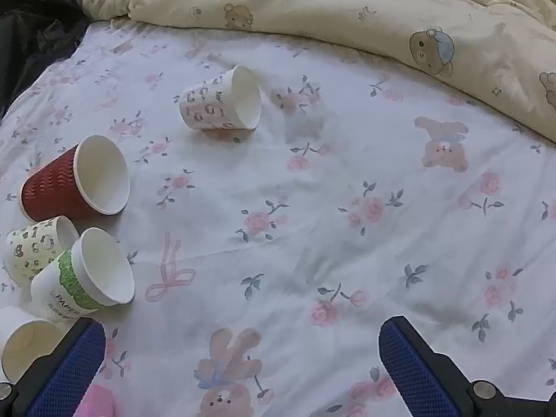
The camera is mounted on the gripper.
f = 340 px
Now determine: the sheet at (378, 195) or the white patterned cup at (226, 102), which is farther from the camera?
white patterned cup
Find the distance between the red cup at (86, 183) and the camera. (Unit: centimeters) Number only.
32
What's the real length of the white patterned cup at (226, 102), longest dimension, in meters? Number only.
0.09
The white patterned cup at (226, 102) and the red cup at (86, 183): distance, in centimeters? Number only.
16
